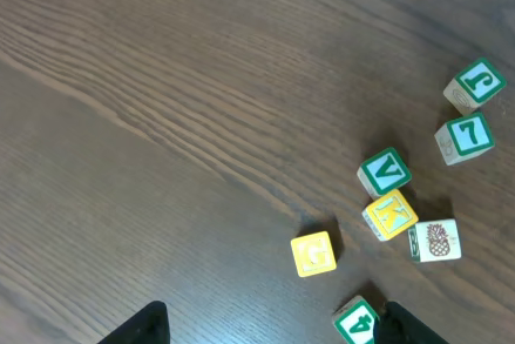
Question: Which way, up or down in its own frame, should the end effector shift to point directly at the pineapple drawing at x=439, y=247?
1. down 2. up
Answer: 1

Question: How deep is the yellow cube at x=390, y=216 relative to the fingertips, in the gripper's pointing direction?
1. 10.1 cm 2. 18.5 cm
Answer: 2

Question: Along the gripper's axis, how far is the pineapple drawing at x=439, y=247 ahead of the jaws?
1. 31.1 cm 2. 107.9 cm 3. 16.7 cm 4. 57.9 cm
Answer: 3

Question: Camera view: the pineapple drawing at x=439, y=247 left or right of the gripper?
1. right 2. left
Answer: 1

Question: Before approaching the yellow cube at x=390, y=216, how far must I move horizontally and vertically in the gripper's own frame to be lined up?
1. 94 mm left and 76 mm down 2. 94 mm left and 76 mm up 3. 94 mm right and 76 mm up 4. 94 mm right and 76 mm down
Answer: 4

